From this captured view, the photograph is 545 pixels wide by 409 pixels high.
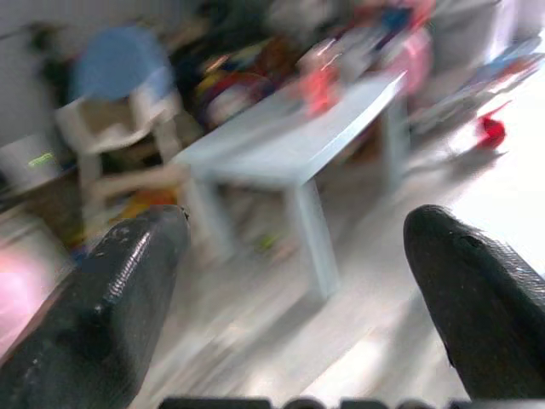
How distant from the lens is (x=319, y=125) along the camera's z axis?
105.6cm

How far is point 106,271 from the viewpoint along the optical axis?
2.57 inches

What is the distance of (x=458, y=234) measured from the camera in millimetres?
78

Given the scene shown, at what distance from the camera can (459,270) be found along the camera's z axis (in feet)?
0.246

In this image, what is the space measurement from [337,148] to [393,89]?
0.437 meters

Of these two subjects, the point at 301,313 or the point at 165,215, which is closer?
the point at 165,215

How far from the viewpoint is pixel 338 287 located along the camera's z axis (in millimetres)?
1101

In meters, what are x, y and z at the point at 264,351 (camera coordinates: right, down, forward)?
(-0.033, 0.410, 0.975)

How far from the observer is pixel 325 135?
3.236 feet

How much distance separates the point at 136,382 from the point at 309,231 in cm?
88.1

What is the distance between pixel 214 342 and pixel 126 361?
41.30 inches

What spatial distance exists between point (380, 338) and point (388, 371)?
91 mm

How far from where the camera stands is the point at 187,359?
1.008 metres

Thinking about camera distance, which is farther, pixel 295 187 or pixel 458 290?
pixel 295 187

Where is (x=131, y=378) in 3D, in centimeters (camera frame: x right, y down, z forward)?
(-2.9, 3.5, 7.0)

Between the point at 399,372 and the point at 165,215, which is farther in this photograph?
the point at 399,372

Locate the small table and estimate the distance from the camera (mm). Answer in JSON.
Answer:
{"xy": [298, 145], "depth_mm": 976}

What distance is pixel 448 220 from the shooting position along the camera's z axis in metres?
0.086
